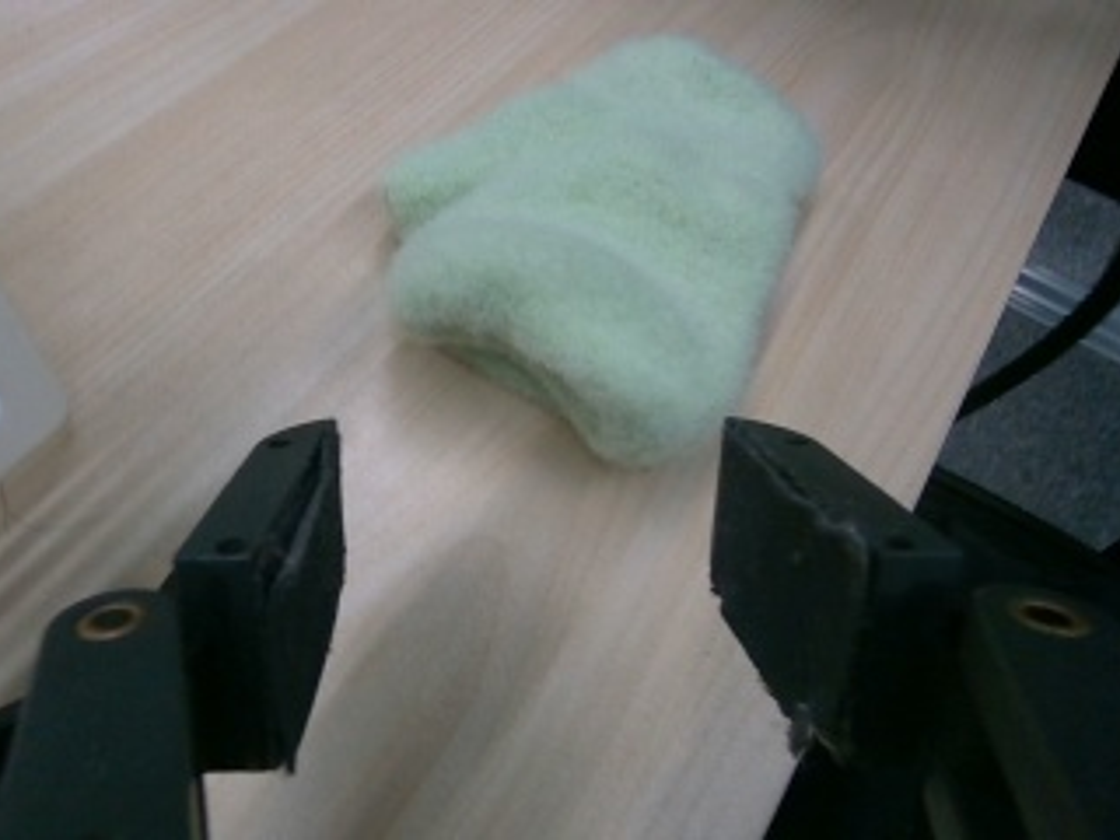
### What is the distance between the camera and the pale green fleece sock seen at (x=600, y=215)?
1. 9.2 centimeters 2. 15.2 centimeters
2.

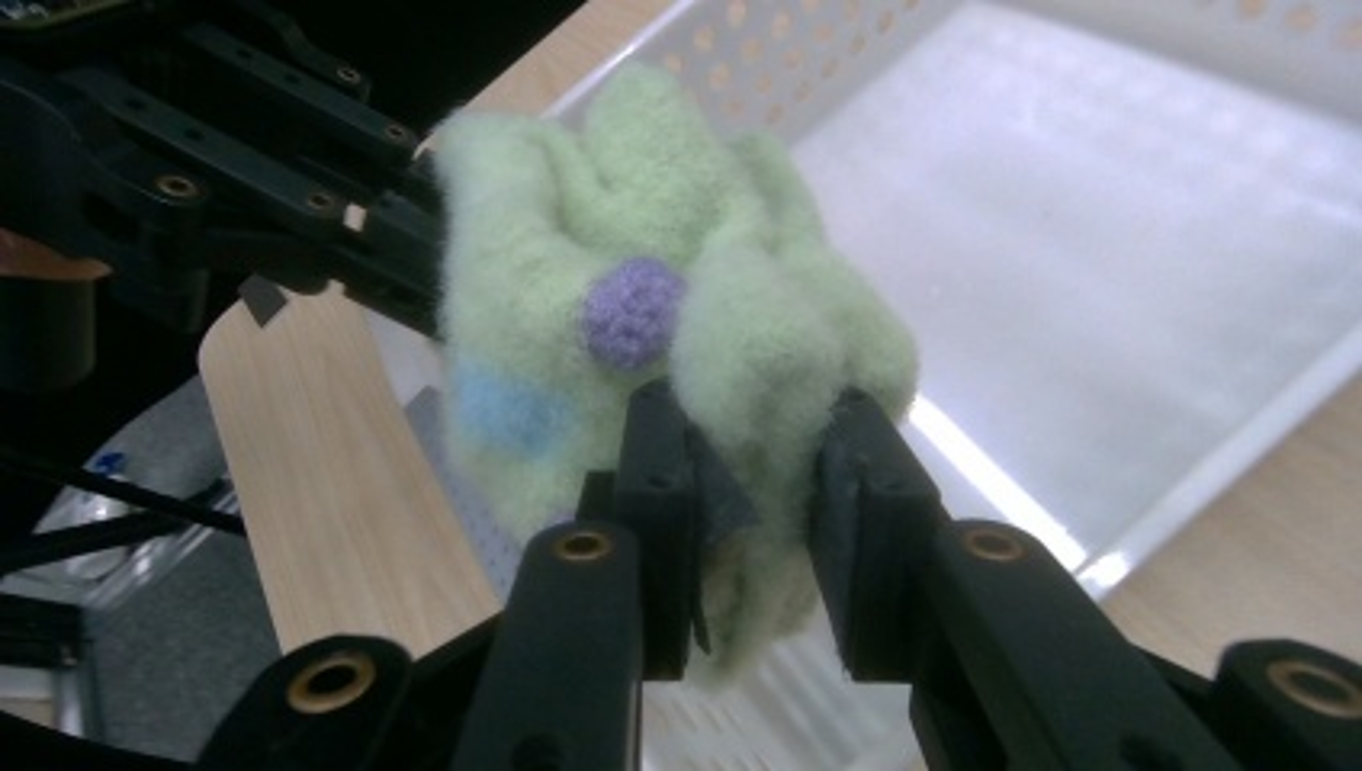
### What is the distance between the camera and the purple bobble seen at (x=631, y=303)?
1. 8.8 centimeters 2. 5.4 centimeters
1.

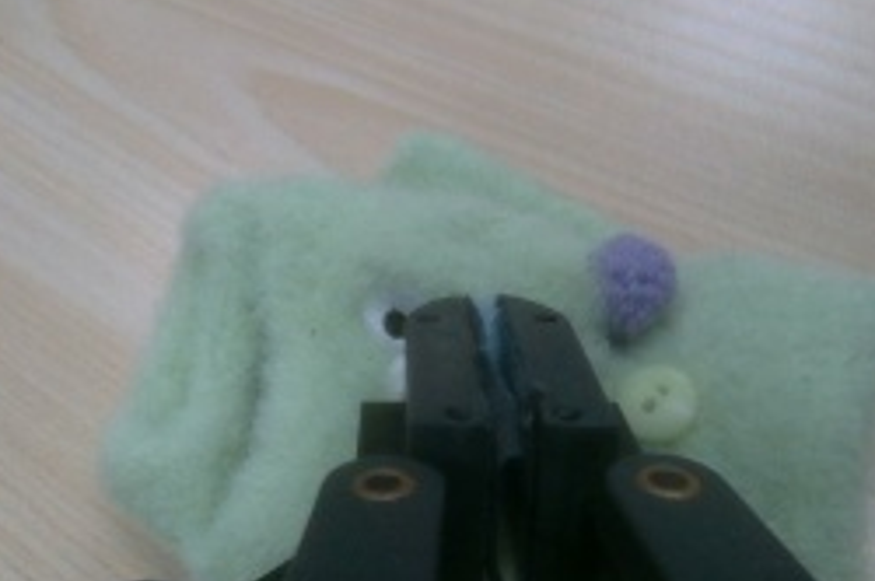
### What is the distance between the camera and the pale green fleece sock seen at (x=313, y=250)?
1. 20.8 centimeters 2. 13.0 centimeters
2.

